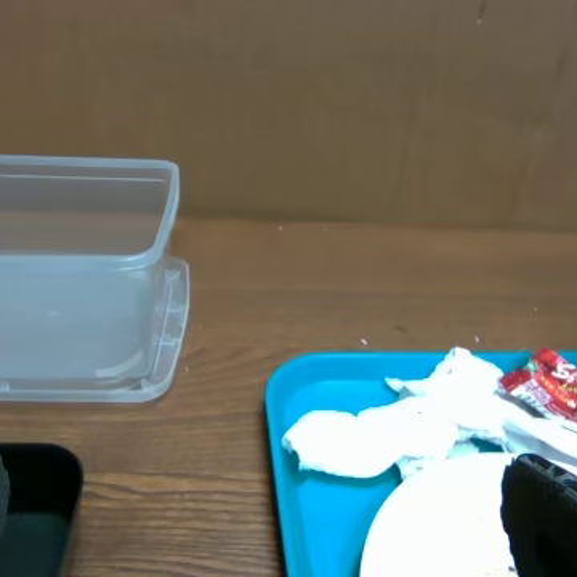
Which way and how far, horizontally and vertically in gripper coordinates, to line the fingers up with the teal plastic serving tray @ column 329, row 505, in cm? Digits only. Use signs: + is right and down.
+3.8, +15.6

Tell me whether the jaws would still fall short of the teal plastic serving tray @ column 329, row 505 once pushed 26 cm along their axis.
no

